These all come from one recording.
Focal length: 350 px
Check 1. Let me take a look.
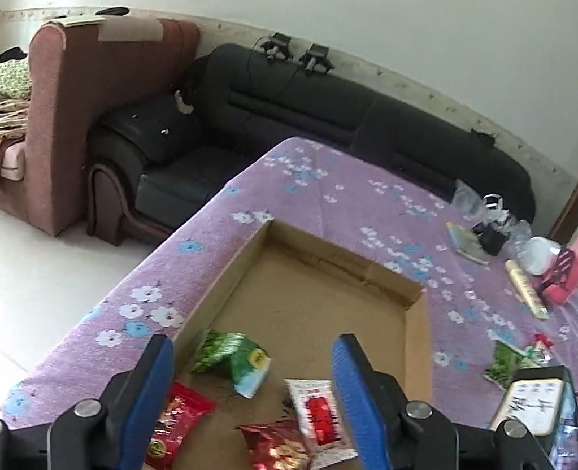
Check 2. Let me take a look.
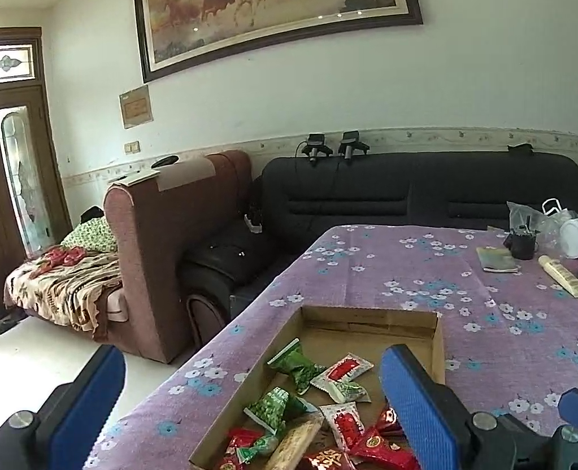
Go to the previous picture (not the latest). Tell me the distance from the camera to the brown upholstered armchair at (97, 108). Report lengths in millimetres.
1139
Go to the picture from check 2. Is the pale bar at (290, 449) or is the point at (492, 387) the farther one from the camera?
point at (492, 387)
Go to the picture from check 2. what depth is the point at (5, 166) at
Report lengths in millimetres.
2190
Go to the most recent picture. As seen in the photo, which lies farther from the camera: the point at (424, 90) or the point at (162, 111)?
point at (162, 111)
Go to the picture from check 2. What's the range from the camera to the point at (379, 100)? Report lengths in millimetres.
1758
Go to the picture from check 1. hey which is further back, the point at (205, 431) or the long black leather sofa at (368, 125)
long black leather sofa at (368, 125)
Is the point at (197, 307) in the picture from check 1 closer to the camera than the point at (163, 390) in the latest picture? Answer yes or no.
yes
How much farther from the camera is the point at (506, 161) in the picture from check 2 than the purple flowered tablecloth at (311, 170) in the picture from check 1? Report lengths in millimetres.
819
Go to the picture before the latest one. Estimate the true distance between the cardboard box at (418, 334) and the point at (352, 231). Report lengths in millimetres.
212
